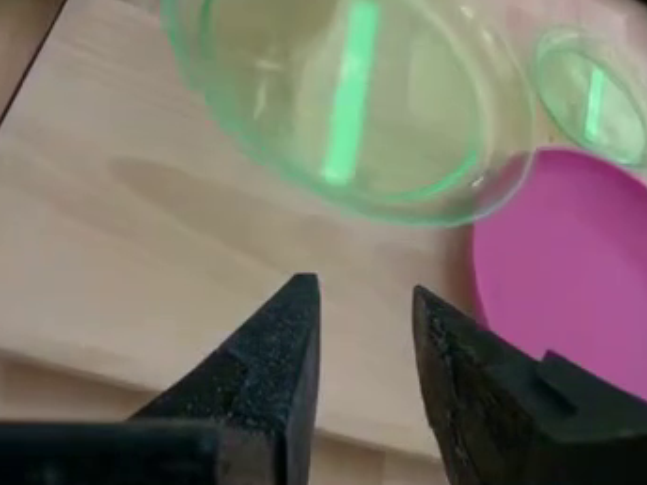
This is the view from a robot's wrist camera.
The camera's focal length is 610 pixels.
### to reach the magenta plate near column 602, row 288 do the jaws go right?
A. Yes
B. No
A

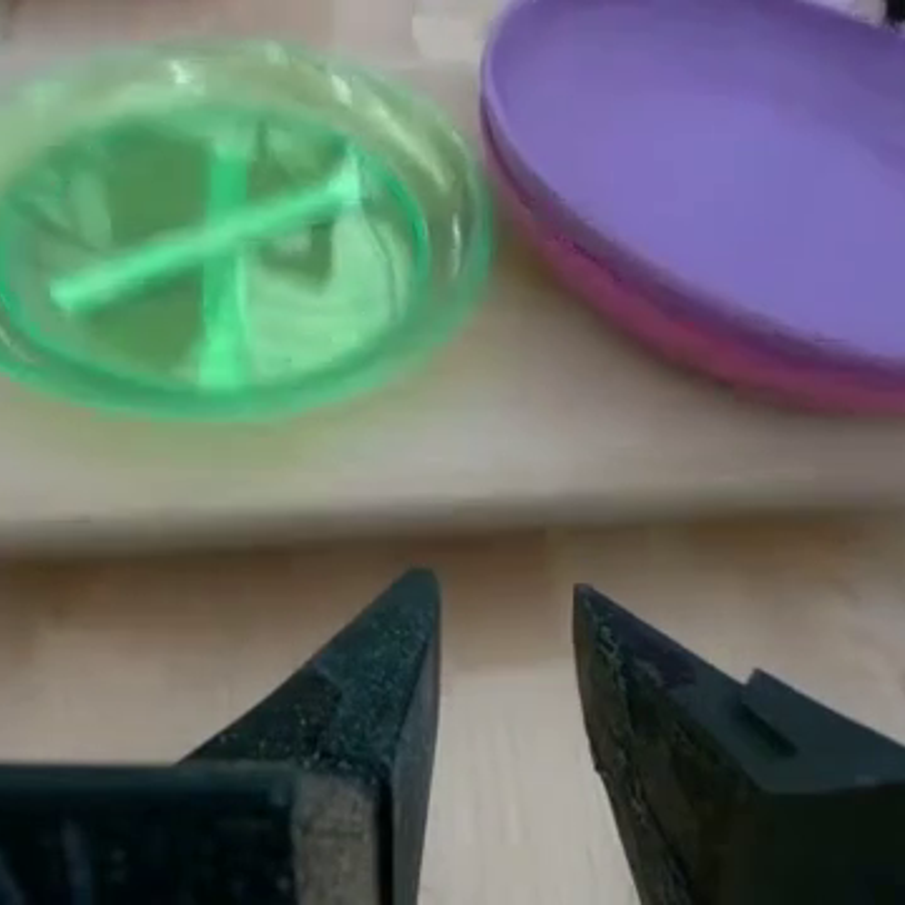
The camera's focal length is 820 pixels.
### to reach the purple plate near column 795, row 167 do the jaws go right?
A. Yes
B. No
A

